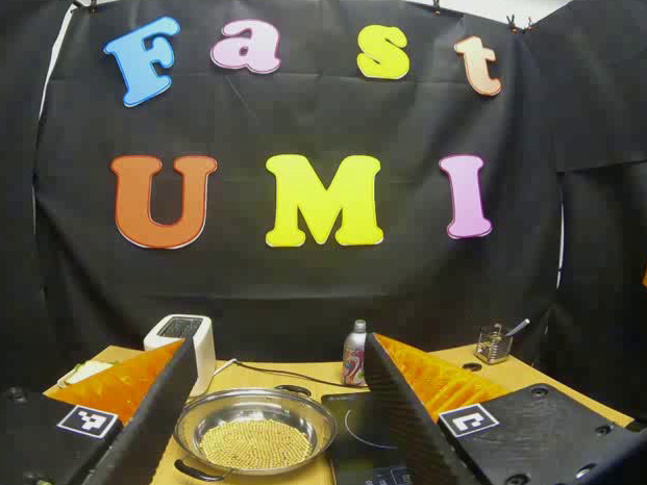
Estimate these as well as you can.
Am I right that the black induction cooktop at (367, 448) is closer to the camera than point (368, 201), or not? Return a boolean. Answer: true
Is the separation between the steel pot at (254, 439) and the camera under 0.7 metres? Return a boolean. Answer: true
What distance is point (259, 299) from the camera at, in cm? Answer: approx. 92.5 centimetres
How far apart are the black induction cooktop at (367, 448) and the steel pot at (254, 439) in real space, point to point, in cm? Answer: approx. 19.5 centimetres
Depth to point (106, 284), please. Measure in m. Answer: approx. 0.840 metres
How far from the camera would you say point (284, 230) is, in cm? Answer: approx. 91.5 centimetres
